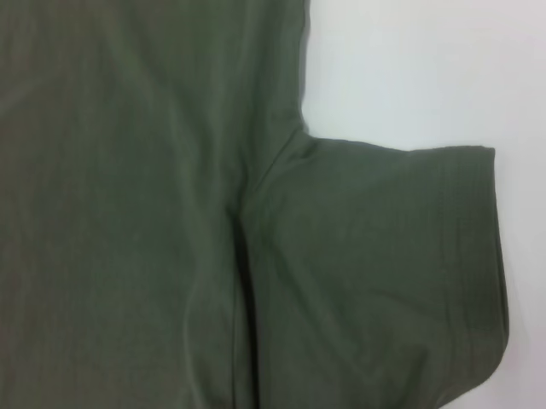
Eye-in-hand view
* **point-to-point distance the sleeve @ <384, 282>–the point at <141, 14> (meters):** 0.228
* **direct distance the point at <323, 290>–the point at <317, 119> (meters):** 0.090
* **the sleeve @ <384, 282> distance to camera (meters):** 0.237
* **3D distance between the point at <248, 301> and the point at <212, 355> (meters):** 0.029
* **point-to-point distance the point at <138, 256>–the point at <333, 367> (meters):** 0.115
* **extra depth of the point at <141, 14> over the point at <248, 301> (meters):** 0.088
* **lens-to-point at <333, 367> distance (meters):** 0.224
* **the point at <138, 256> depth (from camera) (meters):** 0.270
